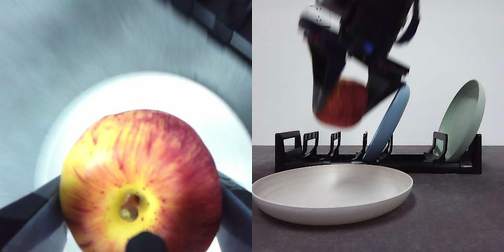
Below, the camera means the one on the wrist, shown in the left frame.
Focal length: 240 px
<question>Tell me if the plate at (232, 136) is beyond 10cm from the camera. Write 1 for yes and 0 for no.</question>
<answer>1</answer>
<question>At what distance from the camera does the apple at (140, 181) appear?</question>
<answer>approx. 9.2cm</answer>
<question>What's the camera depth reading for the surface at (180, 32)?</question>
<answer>approx. 27.5cm</answer>
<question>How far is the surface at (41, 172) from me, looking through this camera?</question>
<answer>approx. 26.8cm</answer>
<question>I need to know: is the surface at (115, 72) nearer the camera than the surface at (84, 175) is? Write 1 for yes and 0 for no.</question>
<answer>0</answer>
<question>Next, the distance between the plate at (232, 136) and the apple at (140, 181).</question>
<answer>approx. 16.4cm</answer>
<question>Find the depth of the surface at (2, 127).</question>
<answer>approx. 29.5cm</answer>
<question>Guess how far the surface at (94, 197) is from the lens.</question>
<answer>approx. 9.5cm</answer>
